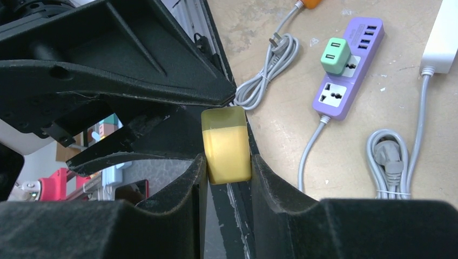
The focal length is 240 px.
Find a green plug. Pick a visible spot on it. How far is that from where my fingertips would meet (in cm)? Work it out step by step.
Where the fingertips would meet: at (230, 157), depth ≈ 15.0 cm
Green plug: at (336, 56), depth ≈ 32.5 cm
Ahead = object depth − fingertip depth = 32.5 − 15.0 = 17.5 cm
Right of the fingertips ≈ 14.5 cm
Down from the fingertips ≈ -12.3 cm
Total distance = √(ahead² + right² + down²) = √(17.5² + 14.5² + (-12.3)²) = 25.8 cm
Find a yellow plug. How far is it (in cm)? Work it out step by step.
Location: (224, 129)
Edges: (204, 147), (248, 142)
Size in the image = √((248 − 204)² + (147 − 142)²) = 44 px
True size ≈ 2.6 cm
Depth = focal length × true size / size in the image = 240 × 2.6 / 44 = 14.2 cm
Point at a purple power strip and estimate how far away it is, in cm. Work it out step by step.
Location: (364, 32)
Edges: (327, 115), (371, 18)
Size in the image = √((371 − 327)² + (115 − 18)²) = 107 px
True size ≈ 16.0 cm
Depth = focal length × true size / size in the image = 240 × 16.0 / 107 = 35.9 cm
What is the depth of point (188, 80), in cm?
12.0
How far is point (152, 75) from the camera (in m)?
0.119
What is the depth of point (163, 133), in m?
0.191
